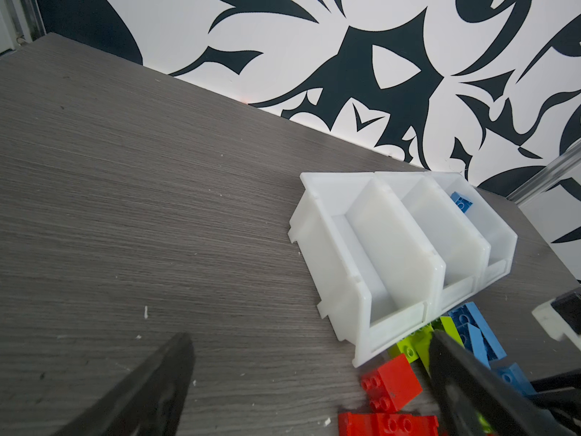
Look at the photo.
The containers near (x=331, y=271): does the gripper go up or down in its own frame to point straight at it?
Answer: down
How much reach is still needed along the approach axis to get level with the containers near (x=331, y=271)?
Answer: approximately 0.134 meters
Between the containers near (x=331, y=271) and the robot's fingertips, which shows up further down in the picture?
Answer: the robot's fingertips
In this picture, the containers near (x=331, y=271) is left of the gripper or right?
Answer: right
